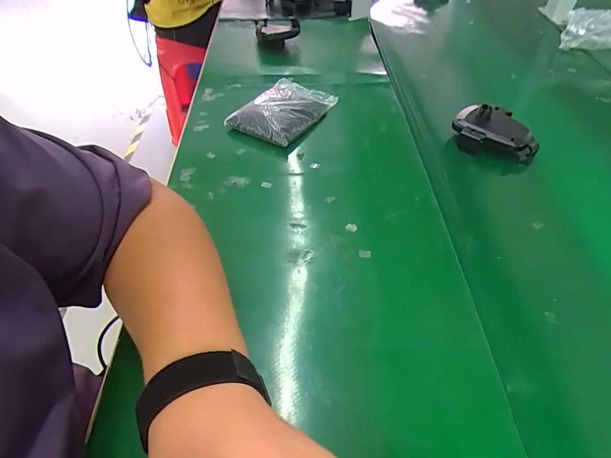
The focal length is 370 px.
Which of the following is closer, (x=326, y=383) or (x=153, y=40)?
(x=326, y=383)

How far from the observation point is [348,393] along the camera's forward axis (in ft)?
1.01

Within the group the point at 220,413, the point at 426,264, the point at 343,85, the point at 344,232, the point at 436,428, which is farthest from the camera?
the point at 343,85

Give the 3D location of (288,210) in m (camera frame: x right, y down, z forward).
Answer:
(-0.020, -0.022, 0.447)

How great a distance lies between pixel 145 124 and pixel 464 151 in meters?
1.58

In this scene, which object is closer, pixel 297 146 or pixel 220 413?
pixel 220 413

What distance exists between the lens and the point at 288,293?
37.2 cm

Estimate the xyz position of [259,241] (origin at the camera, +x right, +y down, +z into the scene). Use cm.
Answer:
(-5.3, 1.4, 42.6)

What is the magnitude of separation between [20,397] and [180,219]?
0.16m

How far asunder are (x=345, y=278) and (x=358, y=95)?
375mm

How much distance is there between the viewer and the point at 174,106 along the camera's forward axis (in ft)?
4.73

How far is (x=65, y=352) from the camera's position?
252mm

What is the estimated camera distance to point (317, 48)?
31.57 inches

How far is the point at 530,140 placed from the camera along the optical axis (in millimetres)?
500

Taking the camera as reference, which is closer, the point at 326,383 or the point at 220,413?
the point at 220,413

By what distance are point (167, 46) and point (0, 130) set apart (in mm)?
1162

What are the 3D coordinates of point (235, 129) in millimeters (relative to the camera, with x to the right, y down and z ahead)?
(-102, -147, 545)

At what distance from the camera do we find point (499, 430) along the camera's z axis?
0.943 feet

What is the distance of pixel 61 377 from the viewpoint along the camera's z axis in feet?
0.81

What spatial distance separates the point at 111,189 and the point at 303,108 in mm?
336

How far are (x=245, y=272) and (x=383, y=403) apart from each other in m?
0.19

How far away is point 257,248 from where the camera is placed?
0.42m

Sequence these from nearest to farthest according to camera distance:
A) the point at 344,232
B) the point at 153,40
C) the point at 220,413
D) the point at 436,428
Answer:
the point at 220,413 → the point at 436,428 → the point at 344,232 → the point at 153,40
